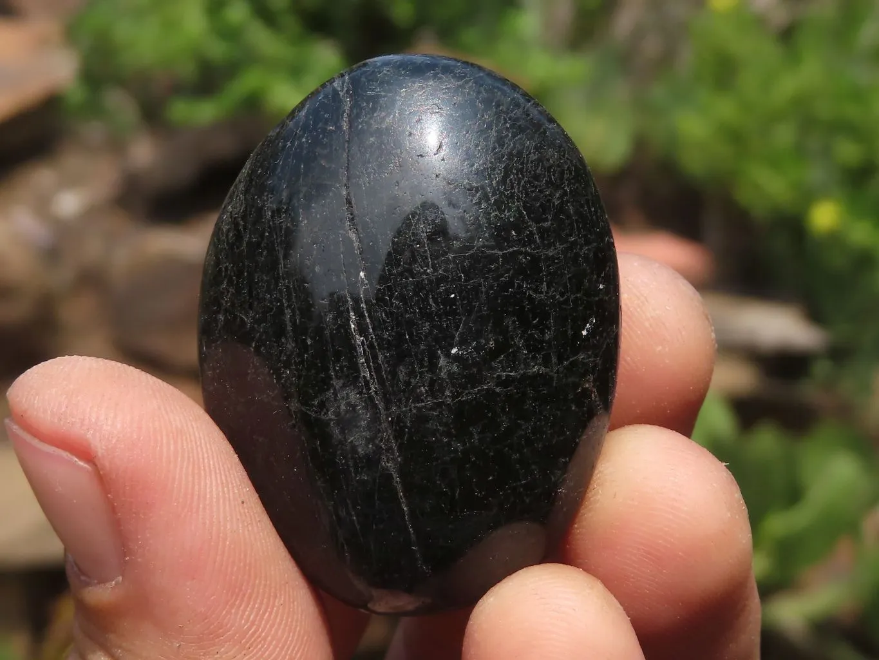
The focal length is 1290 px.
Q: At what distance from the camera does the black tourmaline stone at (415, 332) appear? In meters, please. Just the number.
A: 0.119
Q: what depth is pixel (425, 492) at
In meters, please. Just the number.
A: 0.120
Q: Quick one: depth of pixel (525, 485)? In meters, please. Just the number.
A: 0.122
